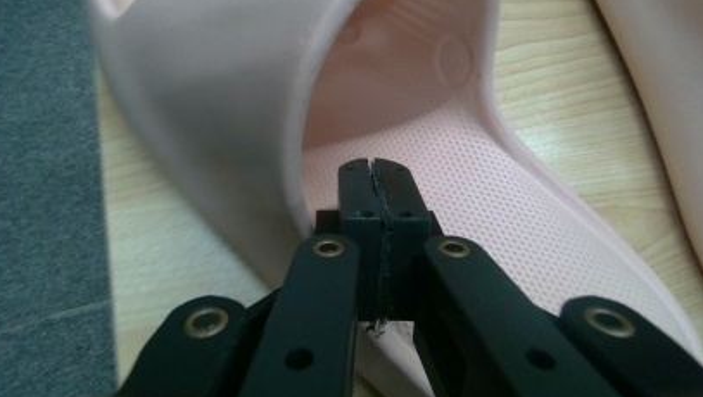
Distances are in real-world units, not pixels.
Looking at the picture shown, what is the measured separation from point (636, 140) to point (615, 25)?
63 millimetres

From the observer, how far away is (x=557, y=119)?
173 millimetres

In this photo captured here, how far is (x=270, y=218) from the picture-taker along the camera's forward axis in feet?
0.328

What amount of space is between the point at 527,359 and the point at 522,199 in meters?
0.106

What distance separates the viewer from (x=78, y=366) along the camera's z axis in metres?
0.650

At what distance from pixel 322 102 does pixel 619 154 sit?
137 millimetres

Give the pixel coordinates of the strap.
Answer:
(213, 119)

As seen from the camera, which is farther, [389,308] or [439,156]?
[439,156]

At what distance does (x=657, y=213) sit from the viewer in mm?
163

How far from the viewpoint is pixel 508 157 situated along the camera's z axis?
159mm

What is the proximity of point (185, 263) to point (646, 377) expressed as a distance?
122 mm

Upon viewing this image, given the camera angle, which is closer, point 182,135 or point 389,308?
point 389,308

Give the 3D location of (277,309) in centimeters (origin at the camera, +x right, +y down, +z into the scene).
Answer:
(-1.2, 1.8, 6.1)

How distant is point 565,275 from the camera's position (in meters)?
0.122

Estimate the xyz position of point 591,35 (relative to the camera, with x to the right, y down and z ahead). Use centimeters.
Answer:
(12.6, -8.6, 19.8)

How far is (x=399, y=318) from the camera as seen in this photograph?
0.086 meters

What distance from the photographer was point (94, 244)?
0.720m

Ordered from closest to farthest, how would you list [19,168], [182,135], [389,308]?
[389,308] < [182,135] < [19,168]
